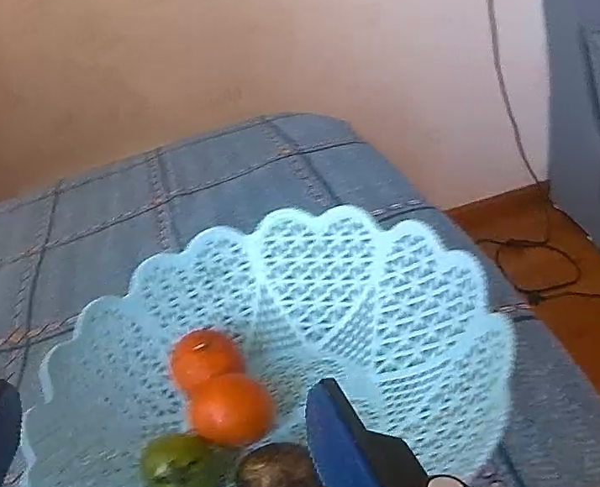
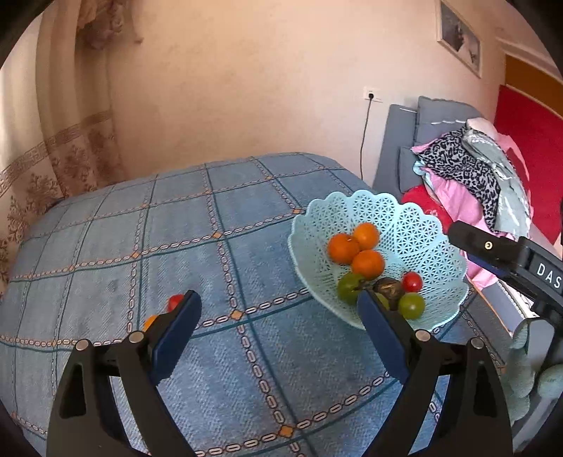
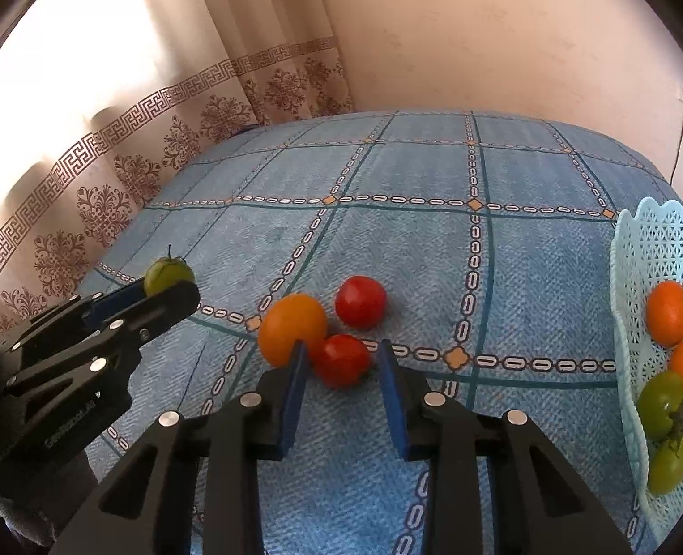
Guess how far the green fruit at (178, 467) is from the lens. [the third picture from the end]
19.6 centimetres.
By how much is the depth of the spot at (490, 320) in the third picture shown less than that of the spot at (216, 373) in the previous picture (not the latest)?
2.7 centimetres.
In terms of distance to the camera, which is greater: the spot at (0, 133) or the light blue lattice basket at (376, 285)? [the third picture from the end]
The spot at (0, 133).
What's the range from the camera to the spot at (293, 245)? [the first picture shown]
29.5 centimetres.
